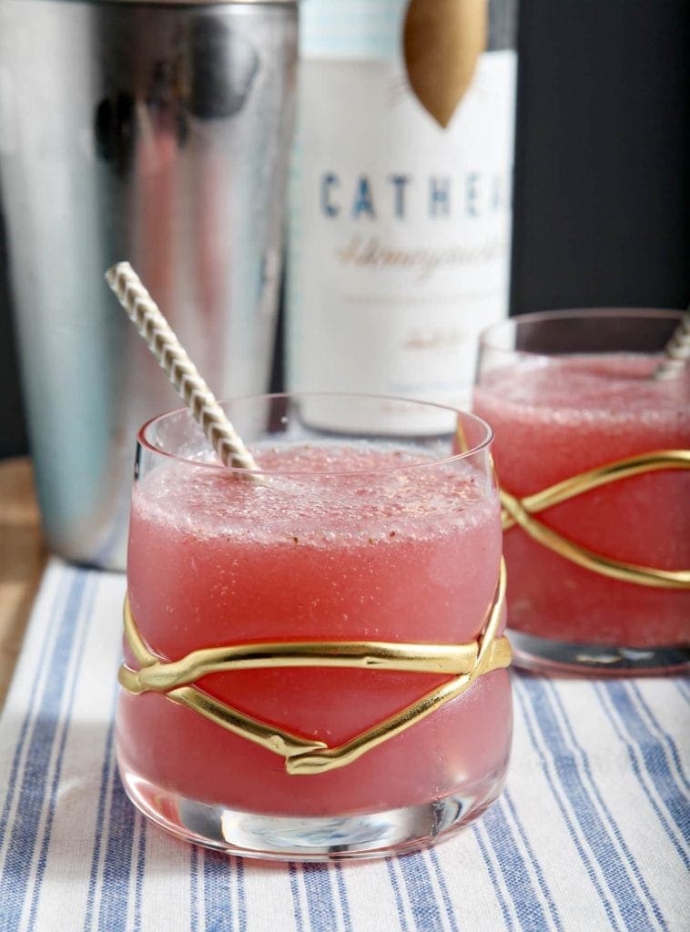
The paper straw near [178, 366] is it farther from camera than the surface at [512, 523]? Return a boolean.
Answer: False
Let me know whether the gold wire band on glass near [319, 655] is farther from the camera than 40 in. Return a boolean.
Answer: False
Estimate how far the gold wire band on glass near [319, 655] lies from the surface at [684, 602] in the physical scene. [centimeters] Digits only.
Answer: 15.1
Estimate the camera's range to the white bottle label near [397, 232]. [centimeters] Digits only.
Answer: 71.3
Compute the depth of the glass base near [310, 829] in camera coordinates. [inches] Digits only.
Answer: 19.4
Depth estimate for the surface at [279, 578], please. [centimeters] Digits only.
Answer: 48.1
